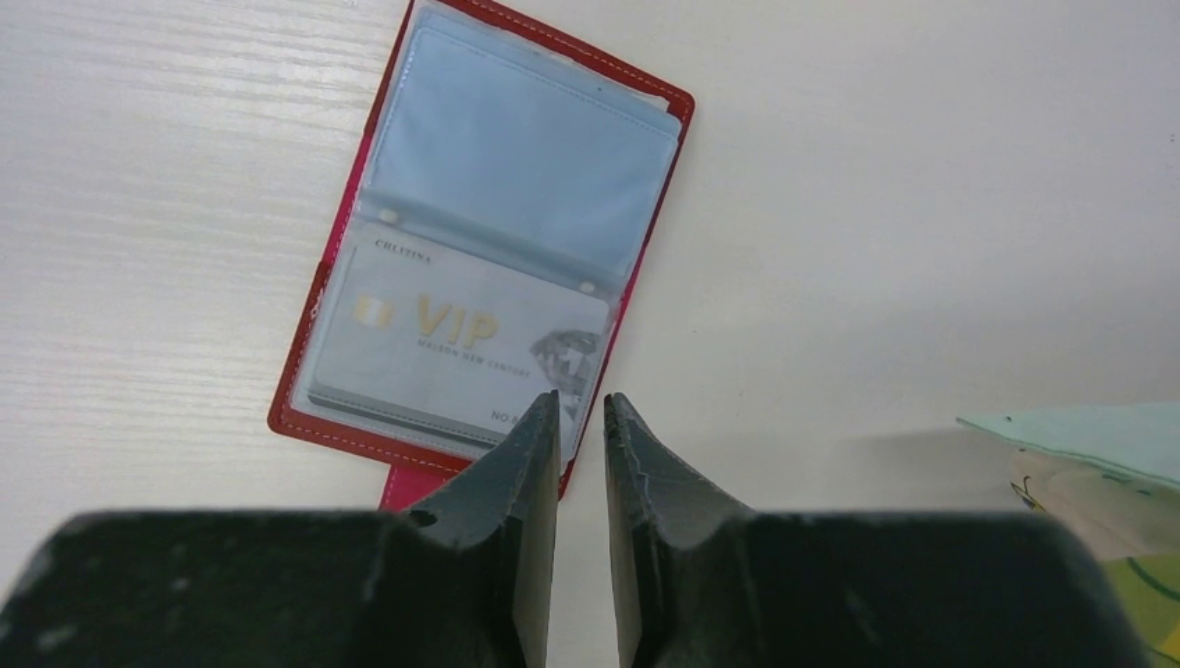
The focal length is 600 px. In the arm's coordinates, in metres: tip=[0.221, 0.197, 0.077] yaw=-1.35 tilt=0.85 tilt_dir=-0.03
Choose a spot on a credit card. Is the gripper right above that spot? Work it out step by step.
Credit card: at (457, 334)
Where the gripper would land: (534, 373)
Gap right in the picture ~ -0.026 m
Gap up in the picture ~ 0.014 m
Picture right, in the arm's axes = (cos(yaw), sin(yaw)) = (cos(-1.35), sin(-1.35)) = (0.219, -0.976)
Picture up, in the arm's axes = (-sin(yaw), cos(yaw)) = (0.976, 0.219)
Move = gap right * picture right + gap up * picture up = -0.026 * (0.219, -0.976) + 0.014 * (0.976, 0.219) = (0.008, 0.028) m
Target = tip + move = (0.221, 0.197) + (0.008, 0.028) = (0.229, 0.225) m
Length of the move = sqrt(0.008**2 + 0.028**2) = 0.029 m
Lined up (within 0.02 m)? 0.029 >= 0.02, so no
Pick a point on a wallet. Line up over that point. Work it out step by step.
Wallet: at (522, 139)
Where the gripper would land: (534, 373)
Gap right in the picture ~ -0.004 m
Gap up in the picture ~ 0.079 m
Picture right, in the arm's axes = (cos(yaw), sin(yaw)) = (cos(-1.35), sin(-1.35)) = (0.219, -0.976)
Picture up, in the arm's axes = (-sin(yaw), cos(yaw)) = (0.976, 0.219)
Move = gap right * picture right + gap up * picture up = -0.004 * (0.219, -0.976) + 0.079 * (0.976, 0.219) = (0.076, 0.021) m
Target = tip + move = (0.221, 0.197) + (0.076, 0.021) = (0.297, 0.218) m
Length of the move = sqrt(0.076**2 + 0.021**2) = 0.079 m
Lined up before moving (within 0.02 m)? 0.079 >= 0.02, so no
